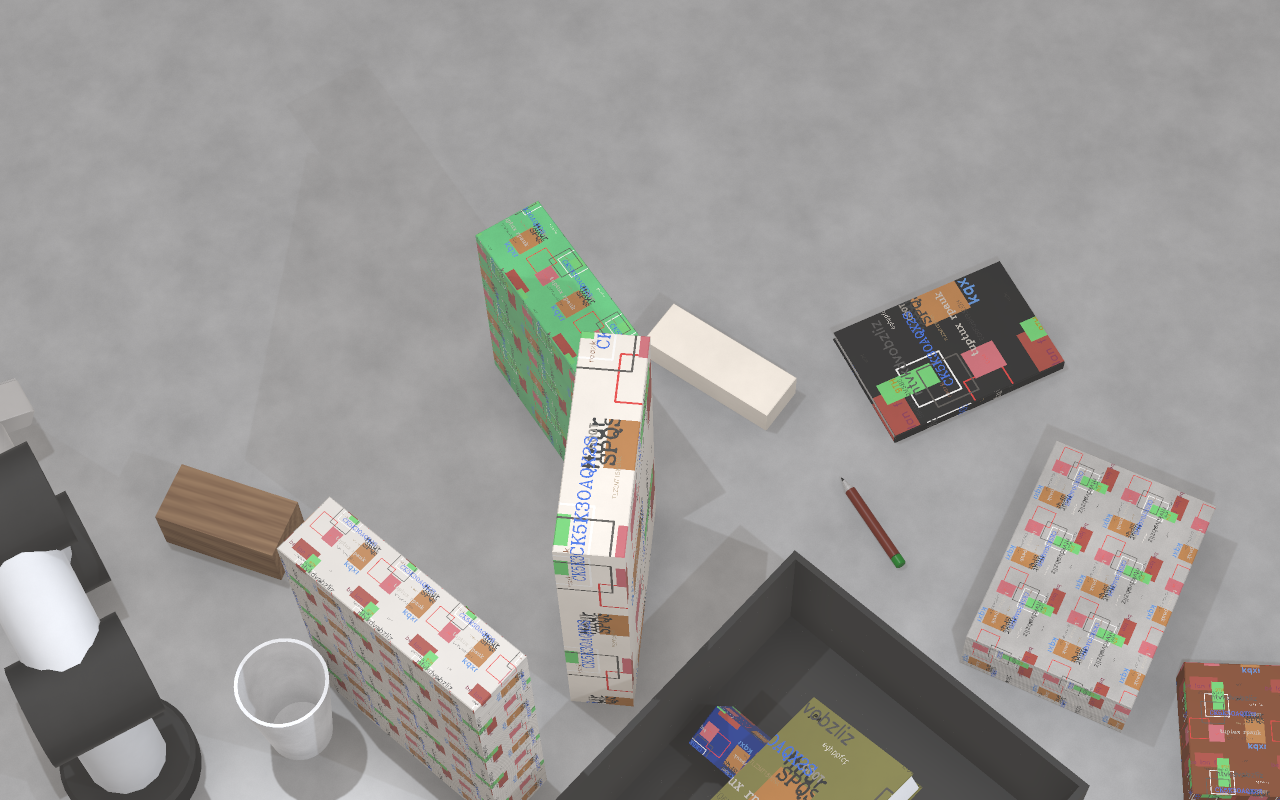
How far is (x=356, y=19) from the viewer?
2.347 meters

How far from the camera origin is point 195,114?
2296 mm

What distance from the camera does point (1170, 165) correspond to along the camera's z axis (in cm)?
224.6

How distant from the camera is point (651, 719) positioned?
1889 millimetres

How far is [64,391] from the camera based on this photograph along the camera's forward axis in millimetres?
2154

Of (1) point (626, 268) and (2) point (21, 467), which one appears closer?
(2) point (21, 467)

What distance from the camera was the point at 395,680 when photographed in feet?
5.965

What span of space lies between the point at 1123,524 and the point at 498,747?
1.890 feet

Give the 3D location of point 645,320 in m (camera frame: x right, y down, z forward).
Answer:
(0.005, -0.073, 2.177)

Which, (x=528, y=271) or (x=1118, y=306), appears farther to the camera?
(x=1118, y=306)

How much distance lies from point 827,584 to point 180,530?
0.563 meters

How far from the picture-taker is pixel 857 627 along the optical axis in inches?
76.27

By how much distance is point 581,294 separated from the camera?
6.346ft

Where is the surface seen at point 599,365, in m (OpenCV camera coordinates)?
(-0.031, -0.026, 1.808)

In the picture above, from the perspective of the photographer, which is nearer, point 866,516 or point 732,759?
point 732,759

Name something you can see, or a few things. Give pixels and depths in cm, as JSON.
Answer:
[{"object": "block", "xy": [228, 520], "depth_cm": 203.2}, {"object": "pen", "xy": [873, 525], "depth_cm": 206.4}]

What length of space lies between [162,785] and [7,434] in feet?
1.124

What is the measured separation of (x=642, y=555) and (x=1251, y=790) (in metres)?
0.527
